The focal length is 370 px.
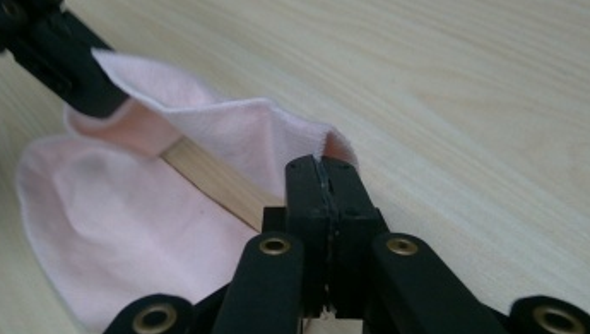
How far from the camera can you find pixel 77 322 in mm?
165

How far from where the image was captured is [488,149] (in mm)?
184

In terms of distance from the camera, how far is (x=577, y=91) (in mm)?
195

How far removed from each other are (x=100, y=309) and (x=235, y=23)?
0.631ft

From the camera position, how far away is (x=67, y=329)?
164 millimetres

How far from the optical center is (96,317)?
162mm

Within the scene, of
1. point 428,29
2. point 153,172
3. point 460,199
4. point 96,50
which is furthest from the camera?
point 428,29

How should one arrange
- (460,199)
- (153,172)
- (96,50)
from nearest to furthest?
1. (96,50)
2. (460,199)
3. (153,172)

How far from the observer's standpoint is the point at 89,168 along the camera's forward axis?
207 mm

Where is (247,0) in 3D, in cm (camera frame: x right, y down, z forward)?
(-3.5, -12.0, 26.5)

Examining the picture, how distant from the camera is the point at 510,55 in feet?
0.693

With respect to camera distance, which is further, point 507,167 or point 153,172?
point 153,172

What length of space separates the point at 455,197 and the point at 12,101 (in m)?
0.280

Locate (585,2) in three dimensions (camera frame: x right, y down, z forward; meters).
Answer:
(0.174, -0.098, 0.225)

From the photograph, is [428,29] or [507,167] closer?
[507,167]

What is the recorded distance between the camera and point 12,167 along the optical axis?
8.48 inches

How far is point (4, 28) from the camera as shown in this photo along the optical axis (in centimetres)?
12.3

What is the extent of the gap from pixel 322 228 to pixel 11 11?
13.2 centimetres

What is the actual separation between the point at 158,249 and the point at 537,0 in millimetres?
263

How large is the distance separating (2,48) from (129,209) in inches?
3.53

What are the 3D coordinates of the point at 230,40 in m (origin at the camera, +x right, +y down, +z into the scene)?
(-0.044, -0.085, 0.247)

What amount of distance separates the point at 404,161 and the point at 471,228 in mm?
43

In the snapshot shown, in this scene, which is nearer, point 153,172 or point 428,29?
point 153,172
